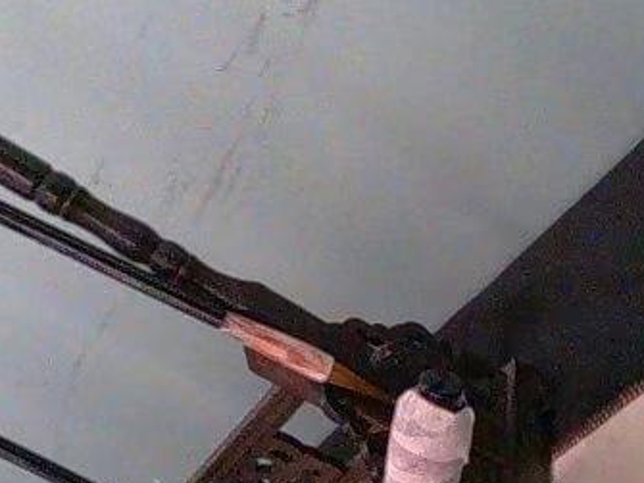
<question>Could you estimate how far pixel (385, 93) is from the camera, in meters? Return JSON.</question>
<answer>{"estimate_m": 0.377}</answer>
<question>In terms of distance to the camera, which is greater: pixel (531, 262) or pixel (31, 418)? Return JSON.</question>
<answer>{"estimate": "pixel (31, 418)"}</answer>
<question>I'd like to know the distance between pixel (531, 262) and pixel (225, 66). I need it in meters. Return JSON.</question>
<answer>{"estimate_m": 0.185}</answer>
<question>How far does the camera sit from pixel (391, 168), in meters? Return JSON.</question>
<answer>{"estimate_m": 0.403}</answer>
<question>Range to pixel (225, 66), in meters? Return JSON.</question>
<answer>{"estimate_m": 0.386}</answer>
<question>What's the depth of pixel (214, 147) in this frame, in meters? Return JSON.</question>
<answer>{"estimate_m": 0.416}</answer>
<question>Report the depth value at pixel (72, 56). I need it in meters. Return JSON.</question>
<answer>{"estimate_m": 0.400}</answer>
